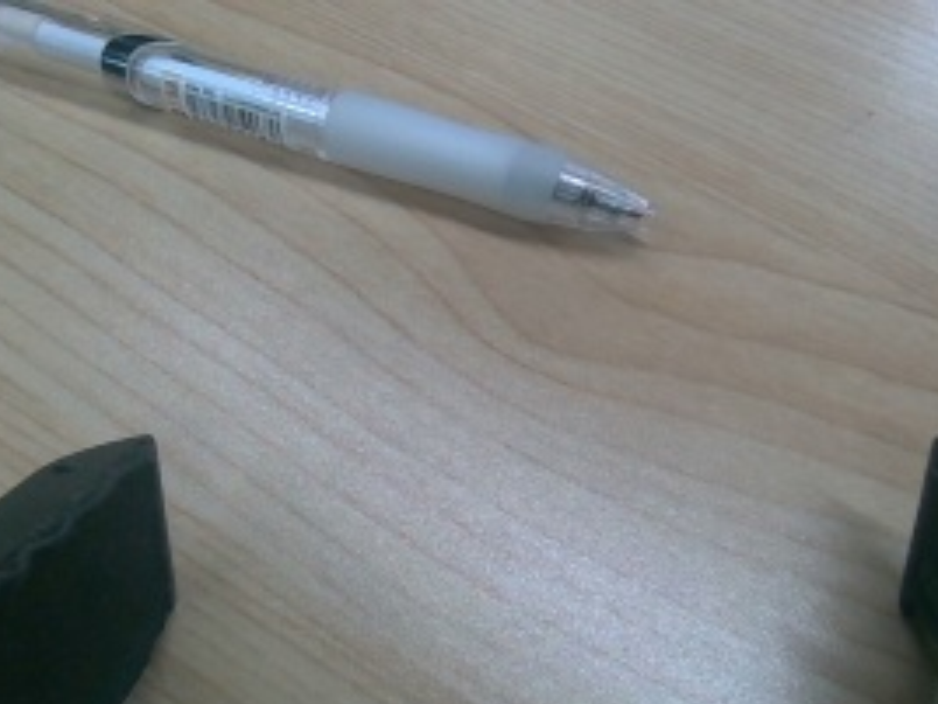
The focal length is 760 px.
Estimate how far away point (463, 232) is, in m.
0.124
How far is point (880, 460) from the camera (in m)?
0.105
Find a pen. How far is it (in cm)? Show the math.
Location: (358, 131)
Opposite edges: (268, 142), (286, 81)
Size in the image = sqrt((286 - 268)^2 + (142 - 81)^2) = 64 px
Physical size: about 1.0 cm
Distance = focal length * physical size / size in the image = 760 * 1.0 / 64 = 11.9 cm
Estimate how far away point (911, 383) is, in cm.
11.1
